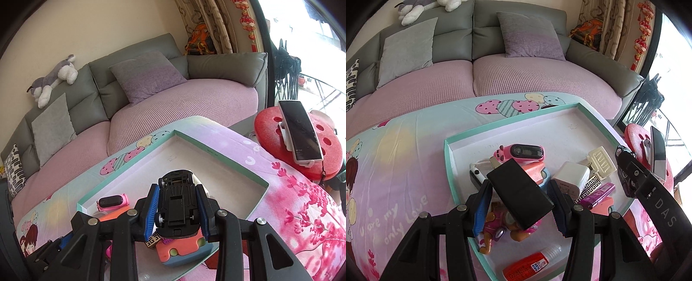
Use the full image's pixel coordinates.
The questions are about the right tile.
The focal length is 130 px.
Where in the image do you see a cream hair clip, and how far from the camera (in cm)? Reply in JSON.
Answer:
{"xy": [602, 160], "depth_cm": 18.6}

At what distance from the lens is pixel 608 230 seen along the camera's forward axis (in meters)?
0.06

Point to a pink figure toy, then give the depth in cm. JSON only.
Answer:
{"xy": [497, 225], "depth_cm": 12.7}

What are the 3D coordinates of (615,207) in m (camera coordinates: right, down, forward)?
(0.165, 0.099, 0.164)

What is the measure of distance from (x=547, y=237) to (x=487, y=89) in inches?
16.75

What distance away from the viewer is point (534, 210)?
0.272 ft

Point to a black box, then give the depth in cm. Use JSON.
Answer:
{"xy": [521, 190], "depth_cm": 9.1}

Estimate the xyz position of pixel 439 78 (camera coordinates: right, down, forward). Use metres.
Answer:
(-0.304, -0.273, 0.396)

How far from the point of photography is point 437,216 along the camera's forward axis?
0.07 meters

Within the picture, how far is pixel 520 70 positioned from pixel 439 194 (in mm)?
493

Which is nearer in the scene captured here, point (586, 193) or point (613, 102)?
point (586, 193)

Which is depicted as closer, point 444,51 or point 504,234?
point 504,234

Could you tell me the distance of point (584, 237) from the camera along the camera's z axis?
0.05 metres

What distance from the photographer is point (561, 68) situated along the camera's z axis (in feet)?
1.82

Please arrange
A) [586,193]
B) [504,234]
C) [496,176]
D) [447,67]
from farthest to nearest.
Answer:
[447,67] > [586,193] > [504,234] > [496,176]

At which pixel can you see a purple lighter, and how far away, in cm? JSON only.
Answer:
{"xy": [599, 193], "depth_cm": 15.4}

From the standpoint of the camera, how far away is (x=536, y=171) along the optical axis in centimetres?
16.4

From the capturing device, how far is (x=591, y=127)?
26.5 cm

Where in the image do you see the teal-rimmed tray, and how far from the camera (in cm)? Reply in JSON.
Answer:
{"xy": [519, 129], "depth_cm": 24.6}

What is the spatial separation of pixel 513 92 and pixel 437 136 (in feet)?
0.91

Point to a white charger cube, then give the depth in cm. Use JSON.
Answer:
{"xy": [573, 176], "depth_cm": 15.4}

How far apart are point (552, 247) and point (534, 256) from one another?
0.084ft

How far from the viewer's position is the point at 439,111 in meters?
0.27
